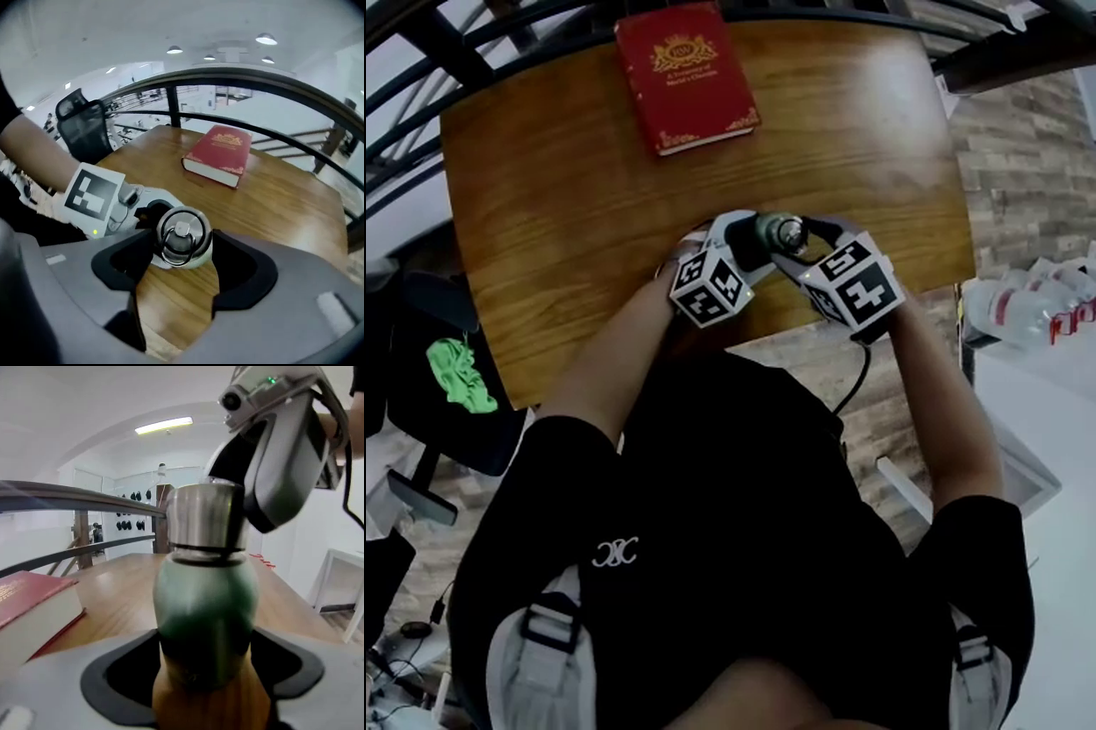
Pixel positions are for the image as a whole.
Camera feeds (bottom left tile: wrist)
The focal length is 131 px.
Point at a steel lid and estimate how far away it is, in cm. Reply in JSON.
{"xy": [203, 519], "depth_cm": 6.9}
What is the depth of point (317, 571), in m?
1.113
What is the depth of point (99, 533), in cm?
296.3
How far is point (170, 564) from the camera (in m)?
0.083
